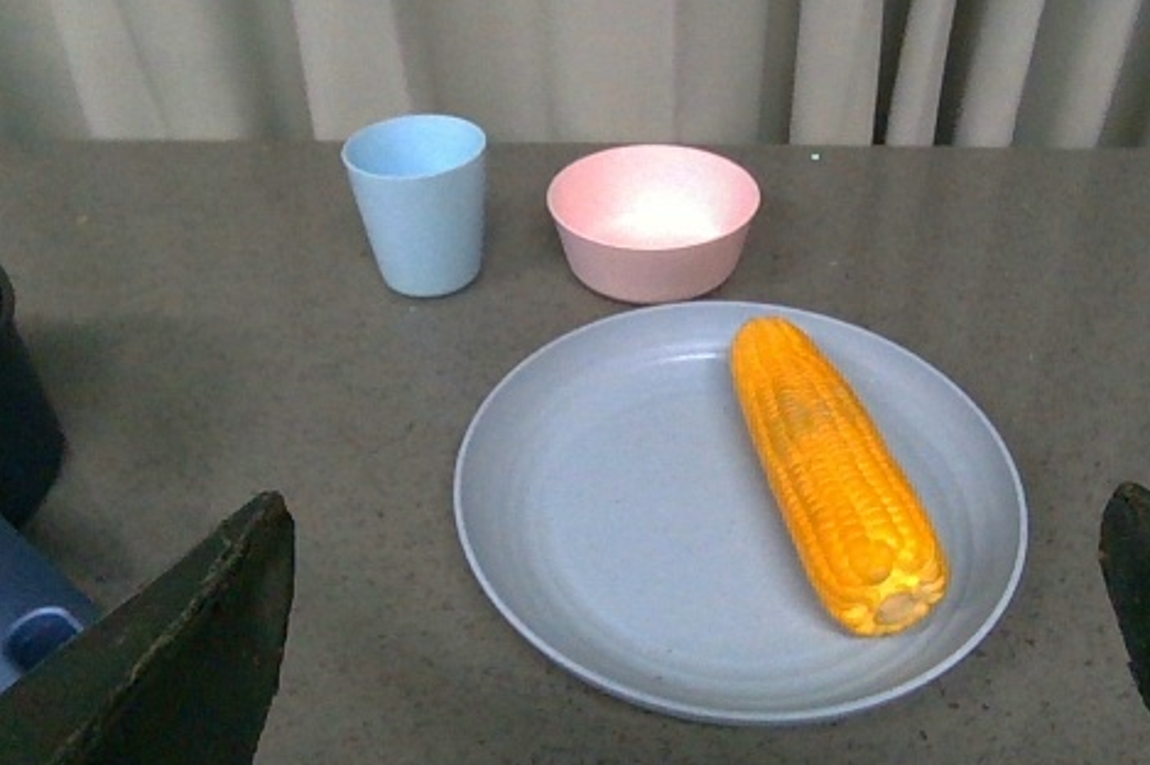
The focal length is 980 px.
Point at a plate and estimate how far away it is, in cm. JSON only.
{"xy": [621, 528], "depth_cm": 40.0}
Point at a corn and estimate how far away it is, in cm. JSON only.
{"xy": [871, 555], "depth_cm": 33.2}
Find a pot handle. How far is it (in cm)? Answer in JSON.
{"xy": [1, 601], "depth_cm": 27.1}
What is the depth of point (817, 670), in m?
0.341
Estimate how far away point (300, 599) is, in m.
0.378
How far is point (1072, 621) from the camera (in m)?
0.363
